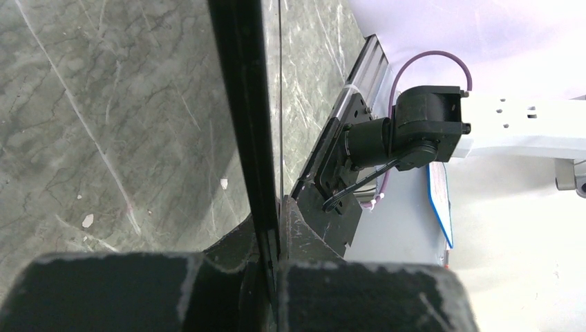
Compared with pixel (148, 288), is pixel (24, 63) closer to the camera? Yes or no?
no
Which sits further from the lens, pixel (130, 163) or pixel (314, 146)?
I think pixel (314, 146).
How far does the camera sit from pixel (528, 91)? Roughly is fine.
Looks like 0.57 m.
